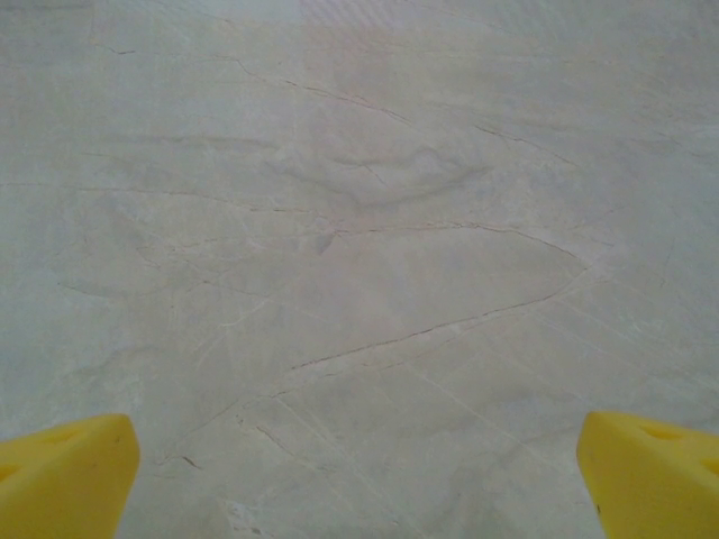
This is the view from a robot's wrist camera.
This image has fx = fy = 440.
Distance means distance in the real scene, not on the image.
How far off is pixel (x=667, y=66) from pixel (x=347, y=387)? Reply in plain English.
Answer:
I get 26.6 centimeters.
How far from the camera would you say pixel (x=382, y=108) is? Reply in plain English.
Answer:
Around 22.5 centimeters.
Is the separation between pixel (x=347, y=387) and the camera under 10 centimeters? (Y/N)
Answer:
N
